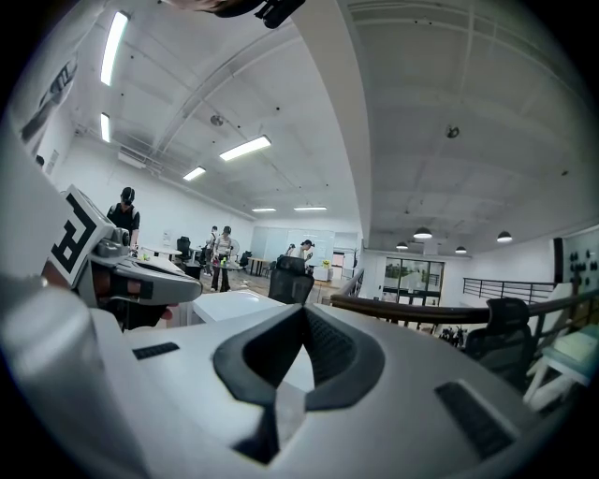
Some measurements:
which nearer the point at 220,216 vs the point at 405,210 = point at 405,210
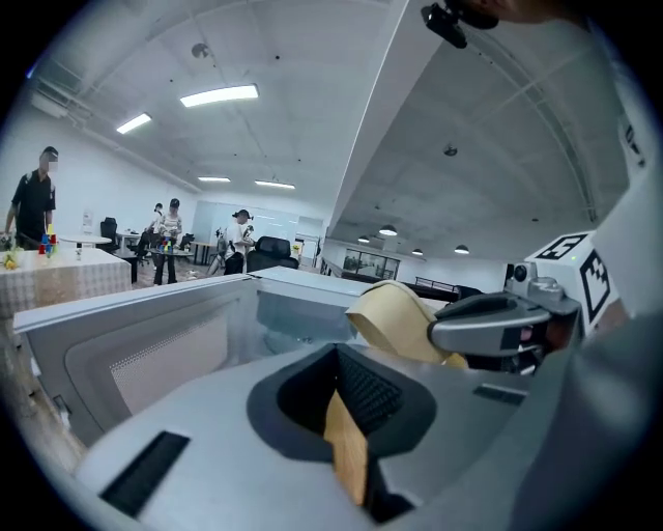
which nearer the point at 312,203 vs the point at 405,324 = point at 405,324
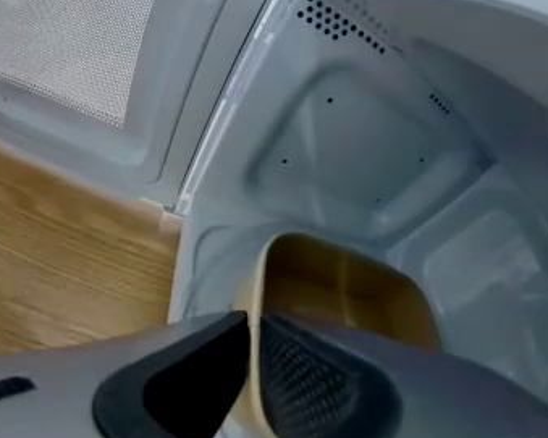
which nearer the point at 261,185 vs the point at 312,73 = point at 312,73
